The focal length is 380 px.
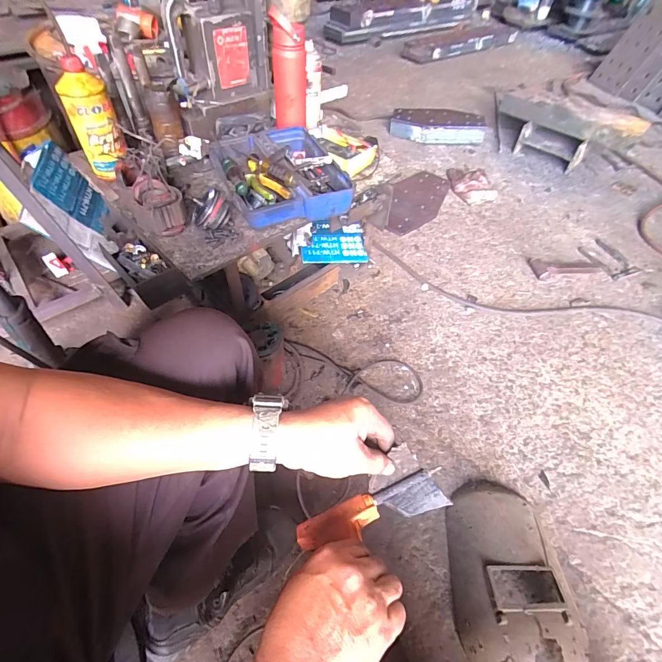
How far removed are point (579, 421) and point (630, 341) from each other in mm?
359

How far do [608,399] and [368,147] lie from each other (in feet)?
2.787

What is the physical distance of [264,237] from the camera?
76.5 centimetres

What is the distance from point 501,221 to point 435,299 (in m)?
0.522

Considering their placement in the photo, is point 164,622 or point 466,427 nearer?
point 164,622

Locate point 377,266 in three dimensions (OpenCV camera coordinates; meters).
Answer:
(0.145, -0.201, 1.172)

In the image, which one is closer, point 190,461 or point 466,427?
point 190,461

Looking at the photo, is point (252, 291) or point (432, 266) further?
point (432, 266)

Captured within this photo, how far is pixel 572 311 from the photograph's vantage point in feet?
3.624

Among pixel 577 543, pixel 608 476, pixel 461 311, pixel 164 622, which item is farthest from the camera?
pixel 461 311

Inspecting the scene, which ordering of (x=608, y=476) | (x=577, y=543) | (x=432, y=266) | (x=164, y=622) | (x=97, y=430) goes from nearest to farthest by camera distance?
(x=97, y=430) < (x=164, y=622) < (x=577, y=543) < (x=608, y=476) < (x=432, y=266)

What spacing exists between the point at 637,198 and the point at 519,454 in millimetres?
1338

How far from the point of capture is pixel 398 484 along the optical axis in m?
0.414

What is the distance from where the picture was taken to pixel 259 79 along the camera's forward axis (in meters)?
0.966

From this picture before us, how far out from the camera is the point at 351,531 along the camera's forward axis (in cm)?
38.7

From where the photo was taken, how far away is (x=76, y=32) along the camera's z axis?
1024 millimetres

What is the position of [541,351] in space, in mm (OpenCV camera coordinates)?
(561, 56, 1002)

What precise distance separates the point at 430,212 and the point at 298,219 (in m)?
0.745

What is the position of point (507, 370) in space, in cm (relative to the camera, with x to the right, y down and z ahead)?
(44.8, 10.1, 95.5)

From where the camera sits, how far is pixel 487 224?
135.9 cm

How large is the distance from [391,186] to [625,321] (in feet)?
2.637

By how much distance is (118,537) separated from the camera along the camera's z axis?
1.176ft

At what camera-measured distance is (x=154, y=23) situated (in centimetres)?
106.7
